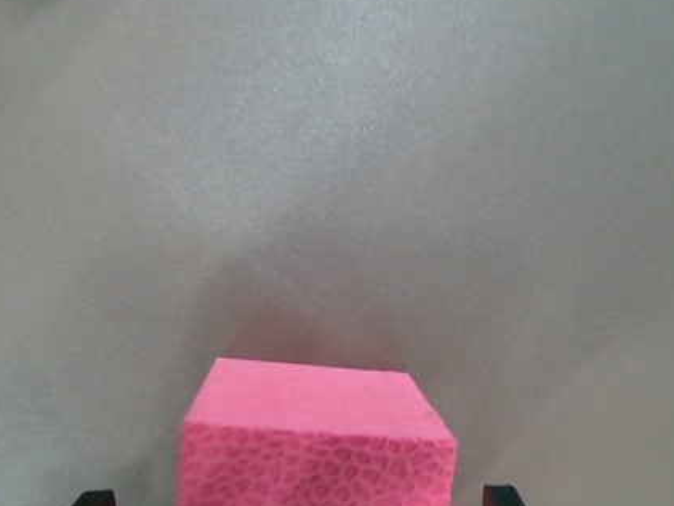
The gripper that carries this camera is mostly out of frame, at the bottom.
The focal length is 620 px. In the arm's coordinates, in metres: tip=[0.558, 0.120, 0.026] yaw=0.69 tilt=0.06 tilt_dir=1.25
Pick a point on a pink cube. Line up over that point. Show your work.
Pink cube: pixel (314, 493)
Going straight down, the gripper lands at: (300, 498)
Gap right in the picture: about 0.004 m
Gap up in the picture: about 0.014 m
Picture right, in the arm's axes = (cos(yaw), sin(yaw)) = (cos(0.69), sin(0.69)) = (0.771, 0.637)
Picture up, in the arm's axes = (-sin(yaw), cos(yaw)) = (-0.637, 0.771)
Move = gap right * picture right + gap up * picture up = 0.004 * (0.771, 0.637) + 0.014 * (-0.637, 0.771) = (-0.006, 0.013) m
Target = tip + move = (0.558, 0.120) + (-0.006, 0.013) = (0.552, 0.133) m
Distance to move = sqrt((-0.006)^2 + 0.013^2) = 0.014 m
Lined up before moving (within 0.02 m)? 0.014 < 0.02, so yes
